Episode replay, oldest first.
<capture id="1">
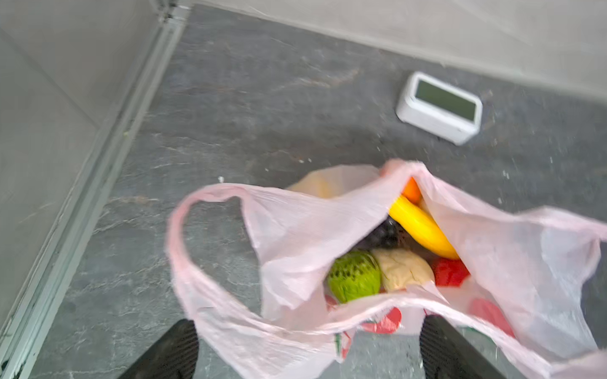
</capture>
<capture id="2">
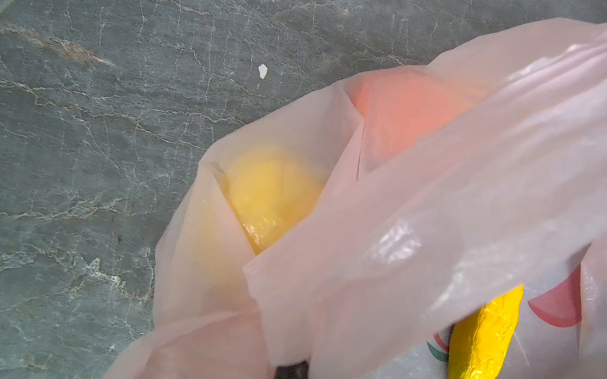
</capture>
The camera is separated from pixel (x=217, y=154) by 17.9cm.
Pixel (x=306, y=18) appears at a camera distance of 21.1cm.
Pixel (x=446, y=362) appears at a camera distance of 18.3cm.
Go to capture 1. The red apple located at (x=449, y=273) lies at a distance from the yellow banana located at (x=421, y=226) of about 6.8cm.
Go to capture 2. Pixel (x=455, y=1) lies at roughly 24.2cm from the camera.
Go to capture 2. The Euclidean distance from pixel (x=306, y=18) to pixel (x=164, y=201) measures 15.9cm.
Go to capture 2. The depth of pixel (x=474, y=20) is 24.2cm.
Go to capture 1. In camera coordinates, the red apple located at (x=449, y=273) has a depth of 35.7cm.
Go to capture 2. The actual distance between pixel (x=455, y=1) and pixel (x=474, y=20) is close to 2.3cm.
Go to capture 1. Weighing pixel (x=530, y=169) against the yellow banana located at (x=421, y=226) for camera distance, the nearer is the yellow banana located at (x=421, y=226).
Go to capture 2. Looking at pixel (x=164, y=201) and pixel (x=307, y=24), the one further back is pixel (x=307, y=24).
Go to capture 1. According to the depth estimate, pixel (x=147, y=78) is 48.8cm from the camera.
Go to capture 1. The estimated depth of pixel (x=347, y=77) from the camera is 51.7cm.
